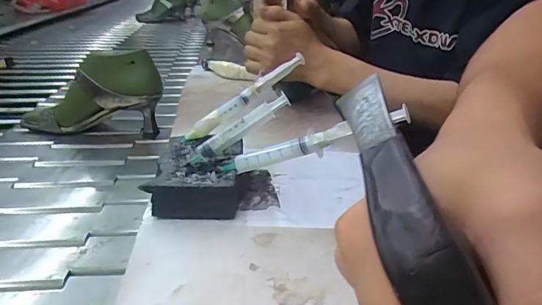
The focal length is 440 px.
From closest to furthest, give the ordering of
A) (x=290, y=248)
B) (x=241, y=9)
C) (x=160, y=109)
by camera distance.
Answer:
(x=290, y=248)
(x=160, y=109)
(x=241, y=9)

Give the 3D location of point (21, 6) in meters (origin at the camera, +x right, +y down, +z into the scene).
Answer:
(-1.222, -0.718, 2.154)

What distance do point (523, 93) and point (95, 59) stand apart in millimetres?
637

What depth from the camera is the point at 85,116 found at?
71.5 cm

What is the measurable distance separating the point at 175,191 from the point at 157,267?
7.4cm

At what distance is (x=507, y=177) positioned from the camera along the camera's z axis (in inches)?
6.16

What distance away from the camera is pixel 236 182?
0.399m

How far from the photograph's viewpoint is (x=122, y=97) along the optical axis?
2.254 feet

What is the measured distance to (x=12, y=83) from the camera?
41.77 inches

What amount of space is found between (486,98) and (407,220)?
0.120 metres

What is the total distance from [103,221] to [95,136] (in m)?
0.294

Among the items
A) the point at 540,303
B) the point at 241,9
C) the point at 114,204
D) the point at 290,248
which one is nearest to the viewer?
the point at 540,303

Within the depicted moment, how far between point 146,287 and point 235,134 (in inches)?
6.36

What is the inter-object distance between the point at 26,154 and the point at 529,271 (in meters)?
0.684

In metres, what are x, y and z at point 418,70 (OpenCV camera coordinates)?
(0.244, -0.136, 0.725)

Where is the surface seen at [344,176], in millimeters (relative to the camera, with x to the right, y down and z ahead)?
(79, 26, 470)

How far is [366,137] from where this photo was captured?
7.32 inches

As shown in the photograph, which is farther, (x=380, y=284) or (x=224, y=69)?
(x=224, y=69)

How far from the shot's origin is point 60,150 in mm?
670

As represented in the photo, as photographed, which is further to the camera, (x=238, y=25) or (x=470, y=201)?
(x=238, y=25)

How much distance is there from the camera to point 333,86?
0.664m

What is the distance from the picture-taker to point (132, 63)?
68.0cm

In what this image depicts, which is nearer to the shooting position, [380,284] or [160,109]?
[380,284]
